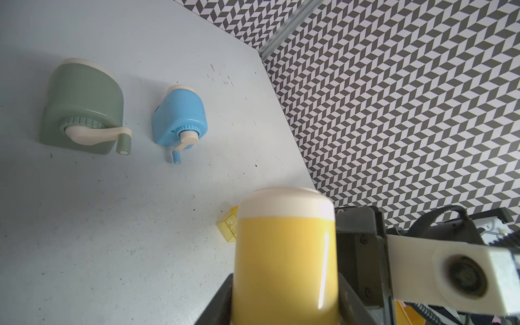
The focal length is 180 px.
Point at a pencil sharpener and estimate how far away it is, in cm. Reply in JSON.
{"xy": [283, 253], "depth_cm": 7.2}
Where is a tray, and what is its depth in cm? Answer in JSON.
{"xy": [227, 228], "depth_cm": 36.3}
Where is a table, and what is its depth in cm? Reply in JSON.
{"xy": [112, 225], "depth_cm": 23.5}
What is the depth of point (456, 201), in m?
0.574
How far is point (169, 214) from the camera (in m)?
0.293
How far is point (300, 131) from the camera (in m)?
0.795
